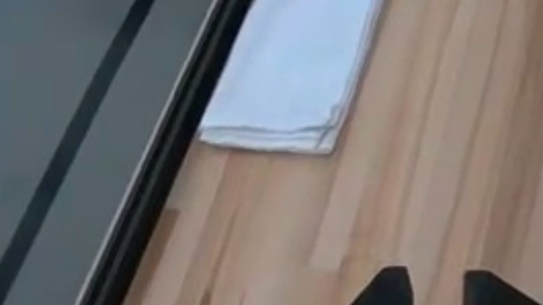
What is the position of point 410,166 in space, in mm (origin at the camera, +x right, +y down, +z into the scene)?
(99, 10, 463)

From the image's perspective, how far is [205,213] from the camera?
20.13 inches

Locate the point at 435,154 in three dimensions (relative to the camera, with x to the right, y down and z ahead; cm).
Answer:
(11.7, 0.1, 46.0)

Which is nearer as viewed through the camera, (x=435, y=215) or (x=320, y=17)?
(x=435, y=215)

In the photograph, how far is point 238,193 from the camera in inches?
20.03

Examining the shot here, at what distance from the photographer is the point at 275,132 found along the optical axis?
0.510 metres

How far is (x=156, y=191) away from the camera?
529mm

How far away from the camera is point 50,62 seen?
7.212ft

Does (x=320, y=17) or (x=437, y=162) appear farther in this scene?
(x=320, y=17)

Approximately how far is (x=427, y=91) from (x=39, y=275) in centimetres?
149.7

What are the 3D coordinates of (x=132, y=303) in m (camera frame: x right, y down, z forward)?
(-0.099, 0.110, 0.495)

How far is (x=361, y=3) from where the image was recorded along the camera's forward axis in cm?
54.7

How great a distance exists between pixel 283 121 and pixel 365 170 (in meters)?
0.077

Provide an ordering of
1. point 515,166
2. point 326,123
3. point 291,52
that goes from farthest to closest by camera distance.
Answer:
point 291,52 → point 326,123 → point 515,166

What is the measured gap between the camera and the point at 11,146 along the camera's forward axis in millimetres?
2056

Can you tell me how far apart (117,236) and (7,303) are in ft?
4.581

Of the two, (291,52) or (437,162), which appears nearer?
(437,162)

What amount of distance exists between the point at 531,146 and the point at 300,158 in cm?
17.0

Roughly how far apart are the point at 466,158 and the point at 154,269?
241 millimetres

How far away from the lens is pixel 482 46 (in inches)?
19.37

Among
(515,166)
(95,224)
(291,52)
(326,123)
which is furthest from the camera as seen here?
(95,224)

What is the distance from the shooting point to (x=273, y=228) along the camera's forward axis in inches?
18.94

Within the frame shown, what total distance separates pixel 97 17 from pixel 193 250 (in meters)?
1.868
